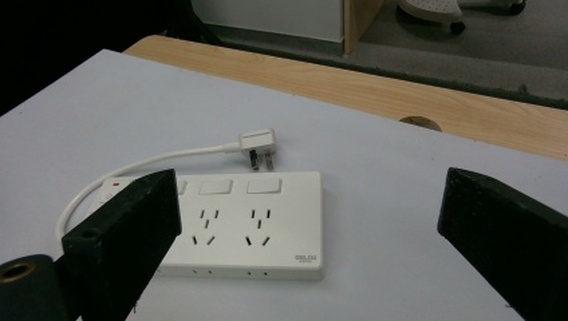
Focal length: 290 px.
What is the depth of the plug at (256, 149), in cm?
28.1
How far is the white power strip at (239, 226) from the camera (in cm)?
24.5
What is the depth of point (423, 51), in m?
1.45
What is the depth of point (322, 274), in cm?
21.3
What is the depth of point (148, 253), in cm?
7.4
